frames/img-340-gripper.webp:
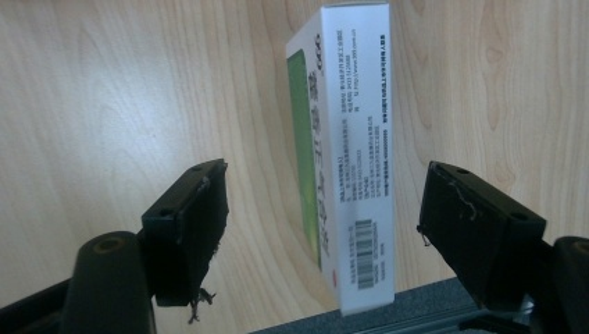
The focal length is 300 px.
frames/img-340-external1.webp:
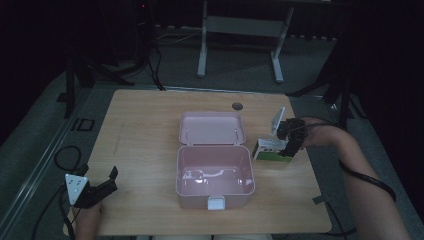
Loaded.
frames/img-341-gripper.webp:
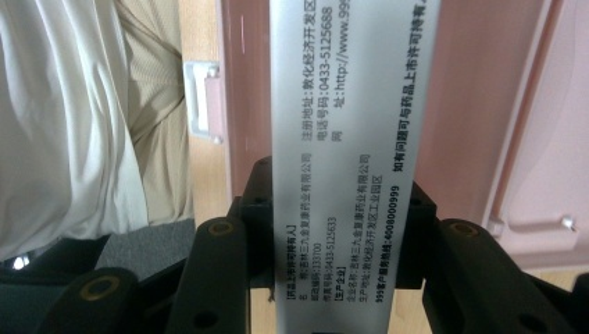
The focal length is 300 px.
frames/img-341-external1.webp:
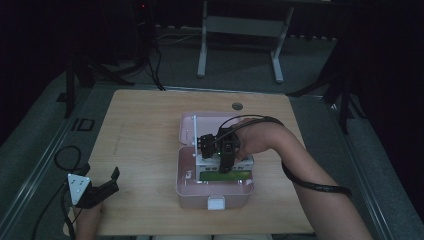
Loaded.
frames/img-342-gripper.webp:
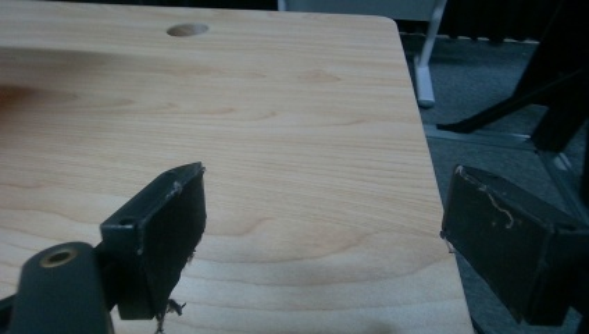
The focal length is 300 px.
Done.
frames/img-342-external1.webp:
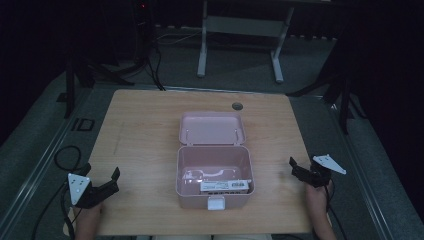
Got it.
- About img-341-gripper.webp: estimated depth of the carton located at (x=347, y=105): 6.0 cm.
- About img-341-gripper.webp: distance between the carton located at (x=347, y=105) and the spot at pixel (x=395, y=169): 1.7 cm.
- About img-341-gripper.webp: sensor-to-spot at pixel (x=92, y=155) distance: 30.5 cm.
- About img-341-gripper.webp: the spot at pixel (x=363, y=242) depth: 7.1 cm.
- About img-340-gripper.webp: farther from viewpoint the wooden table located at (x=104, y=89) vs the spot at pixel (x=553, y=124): The spot at pixel (x=553, y=124).
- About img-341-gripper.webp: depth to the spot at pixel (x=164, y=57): 31.7 cm.
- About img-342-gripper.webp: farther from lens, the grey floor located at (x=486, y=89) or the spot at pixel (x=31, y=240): The grey floor located at (x=486, y=89).
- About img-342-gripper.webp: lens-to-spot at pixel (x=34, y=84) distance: 26.8 cm.
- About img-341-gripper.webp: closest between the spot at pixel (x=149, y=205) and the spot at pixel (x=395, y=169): The spot at pixel (x=395, y=169).
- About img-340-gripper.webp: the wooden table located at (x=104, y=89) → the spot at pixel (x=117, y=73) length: 1.4 cm.
